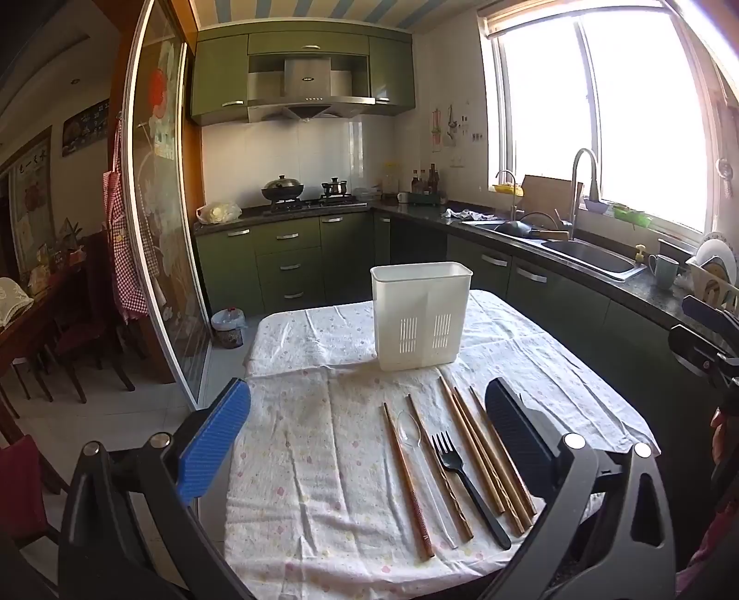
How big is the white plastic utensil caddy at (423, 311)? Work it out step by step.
Physical size ≈ 16.6 cm
Edge pixels: (420, 263), (427, 366)
Apparent size = √((427 - 420)² + (366 - 263)²) = 103 px
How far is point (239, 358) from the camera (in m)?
1.680
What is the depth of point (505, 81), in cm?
126.8
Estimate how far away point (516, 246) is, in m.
0.875
